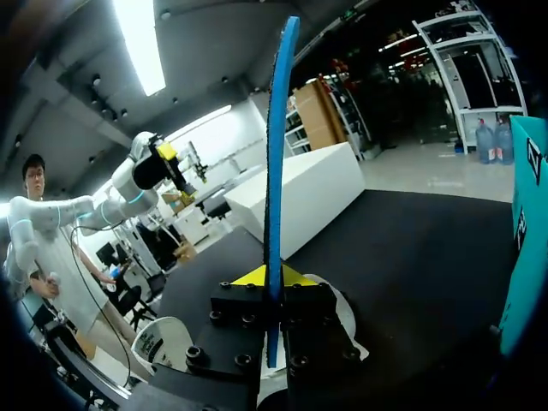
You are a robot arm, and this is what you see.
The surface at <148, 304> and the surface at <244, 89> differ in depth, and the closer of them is the surface at <148, 304>.
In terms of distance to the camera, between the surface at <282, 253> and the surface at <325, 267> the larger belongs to the surface at <282, 253>.
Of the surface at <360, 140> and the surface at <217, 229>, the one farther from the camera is the surface at <217, 229>.
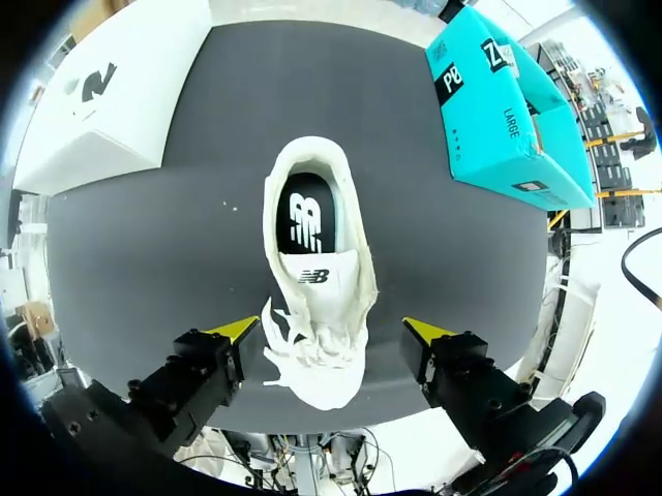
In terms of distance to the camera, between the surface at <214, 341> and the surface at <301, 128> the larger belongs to the surface at <301, 128>.
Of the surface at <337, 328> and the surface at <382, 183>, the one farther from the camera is the surface at <382, 183>.
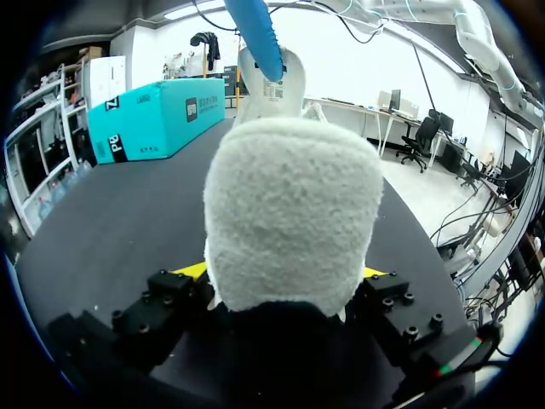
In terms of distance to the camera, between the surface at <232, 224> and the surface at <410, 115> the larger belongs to the surface at <410, 115>.
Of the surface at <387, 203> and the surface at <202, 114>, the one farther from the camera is the surface at <202, 114>.
